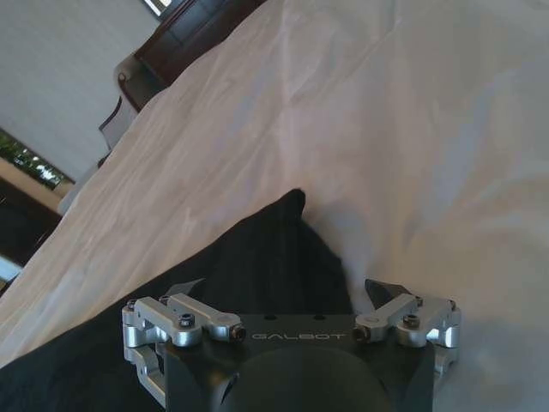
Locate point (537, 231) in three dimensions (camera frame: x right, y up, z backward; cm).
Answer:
(12.5, -1.0, -15.6)

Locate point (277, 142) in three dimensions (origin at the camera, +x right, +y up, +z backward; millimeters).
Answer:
(9, 79, -401)

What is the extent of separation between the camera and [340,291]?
0.21 meters

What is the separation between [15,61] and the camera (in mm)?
3315

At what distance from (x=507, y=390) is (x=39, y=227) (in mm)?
5306

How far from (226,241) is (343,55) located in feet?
0.95

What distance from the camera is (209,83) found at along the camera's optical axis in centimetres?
89.8

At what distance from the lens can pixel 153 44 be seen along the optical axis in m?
2.81

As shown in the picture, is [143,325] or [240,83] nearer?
[143,325]

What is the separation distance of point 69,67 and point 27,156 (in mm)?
1475

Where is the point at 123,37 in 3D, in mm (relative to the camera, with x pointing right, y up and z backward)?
(-1389, 1637, -3173)

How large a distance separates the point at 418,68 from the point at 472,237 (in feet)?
0.60

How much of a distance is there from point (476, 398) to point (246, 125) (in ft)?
1.49

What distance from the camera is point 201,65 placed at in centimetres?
123.0

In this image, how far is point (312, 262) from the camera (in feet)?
0.77

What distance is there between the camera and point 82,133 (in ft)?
12.50

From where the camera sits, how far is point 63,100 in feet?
11.71

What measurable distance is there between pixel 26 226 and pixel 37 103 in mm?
1658

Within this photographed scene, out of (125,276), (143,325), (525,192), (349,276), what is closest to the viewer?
(143,325)

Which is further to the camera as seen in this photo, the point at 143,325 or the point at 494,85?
the point at 494,85

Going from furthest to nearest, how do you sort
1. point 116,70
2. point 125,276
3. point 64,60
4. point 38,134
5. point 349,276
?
1. point 38,134
2. point 64,60
3. point 116,70
4. point 125,276
5. point 349,276

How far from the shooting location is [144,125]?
132.6cm
